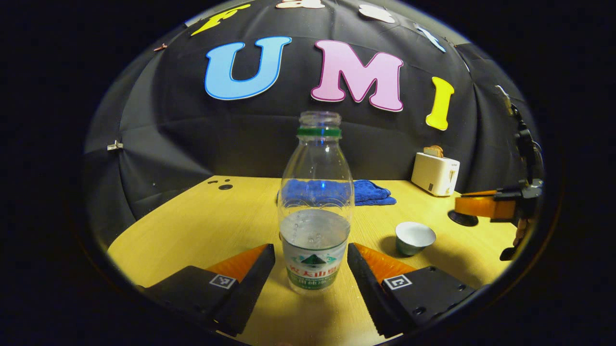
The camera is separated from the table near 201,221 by 0.270 m.
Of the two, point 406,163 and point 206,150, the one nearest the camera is point 206,150.
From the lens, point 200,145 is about 0.463 m away.
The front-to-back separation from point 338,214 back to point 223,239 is 0.132 m.
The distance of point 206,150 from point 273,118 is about 0.288 m.
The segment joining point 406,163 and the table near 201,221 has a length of 0.749 m.
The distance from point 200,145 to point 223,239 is 0.428 m.
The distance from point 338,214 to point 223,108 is 0.527 m.
